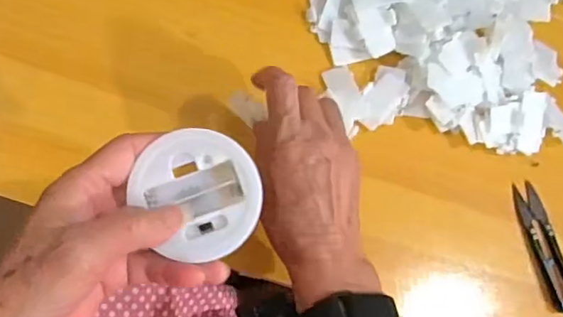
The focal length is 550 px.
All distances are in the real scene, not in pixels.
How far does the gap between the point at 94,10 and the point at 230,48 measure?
0.115 metres

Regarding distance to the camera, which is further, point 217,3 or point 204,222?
point 217,3

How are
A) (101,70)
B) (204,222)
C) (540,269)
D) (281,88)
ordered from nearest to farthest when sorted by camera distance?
(204,222), (281,88), (101,70), (540,269)

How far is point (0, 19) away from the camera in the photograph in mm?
401

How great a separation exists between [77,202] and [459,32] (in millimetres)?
346

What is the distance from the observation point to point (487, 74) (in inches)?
18.61

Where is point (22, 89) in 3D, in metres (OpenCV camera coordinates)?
(-0.193, -0.051, 0.388)

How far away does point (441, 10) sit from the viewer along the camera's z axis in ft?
1.531

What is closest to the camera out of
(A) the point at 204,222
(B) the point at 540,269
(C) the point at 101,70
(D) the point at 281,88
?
(A) the point at 204,222

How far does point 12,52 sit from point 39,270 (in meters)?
0.238

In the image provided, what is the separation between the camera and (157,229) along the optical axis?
0.849 feet

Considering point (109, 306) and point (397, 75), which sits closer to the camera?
point (109, 306)

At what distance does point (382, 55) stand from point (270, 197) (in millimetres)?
180

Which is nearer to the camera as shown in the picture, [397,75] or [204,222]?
[204,222]

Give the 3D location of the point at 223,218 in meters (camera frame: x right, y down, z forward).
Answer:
(-0.031, 0.031, 0.281)

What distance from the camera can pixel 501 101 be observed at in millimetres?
478

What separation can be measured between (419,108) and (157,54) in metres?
0.214

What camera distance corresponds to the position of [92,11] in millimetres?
435

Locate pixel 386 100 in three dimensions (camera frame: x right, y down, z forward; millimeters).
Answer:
(79, -44, 456)

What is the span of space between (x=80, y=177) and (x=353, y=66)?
272 millimetres

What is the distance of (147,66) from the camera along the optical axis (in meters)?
0.414

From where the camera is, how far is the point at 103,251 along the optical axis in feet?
0.764

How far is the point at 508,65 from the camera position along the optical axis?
496 millimetres
